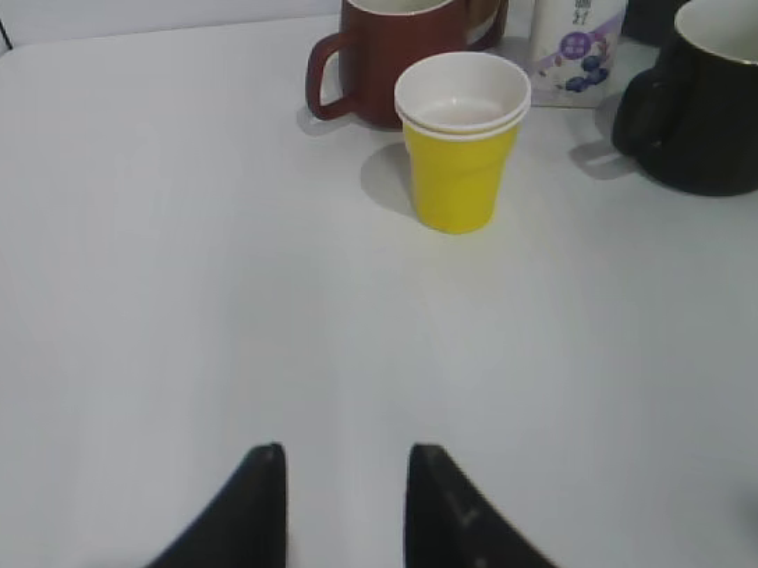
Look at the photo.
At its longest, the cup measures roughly 10 cm.
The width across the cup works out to 6 cm.
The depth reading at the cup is 35 cm.
